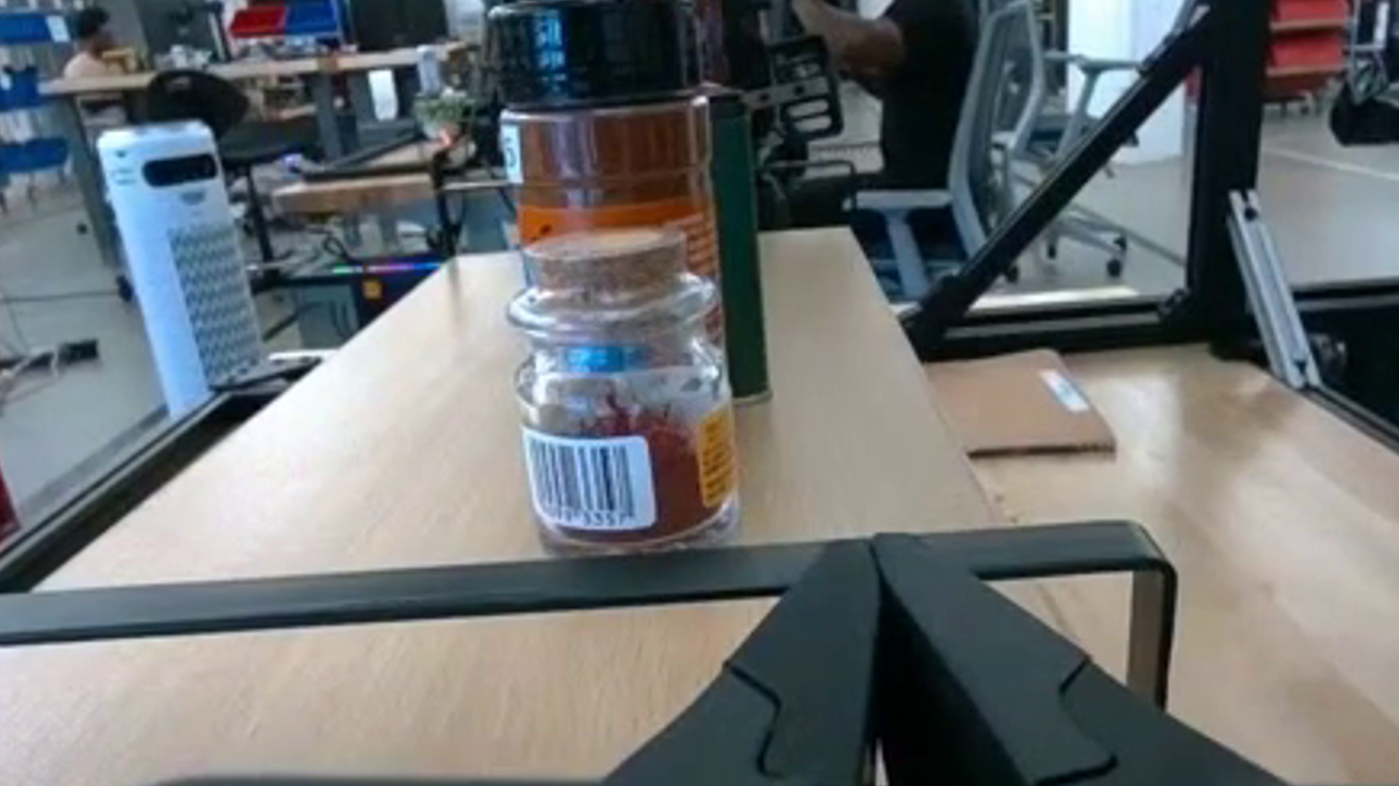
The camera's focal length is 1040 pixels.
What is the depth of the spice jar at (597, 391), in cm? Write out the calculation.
Actual span ≈ 3.9 cm
Endpoints: (521, 400), (722, 378)
Apparent span = √((722 − 521)² + (400 − 378)²) = 202 px
Depth = focal length × actual span ÷ apparent span = 1040 × 3.9 ÷ 202 = 20.1 cm
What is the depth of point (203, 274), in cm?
176.3
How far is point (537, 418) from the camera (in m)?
0.20
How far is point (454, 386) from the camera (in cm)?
30.2
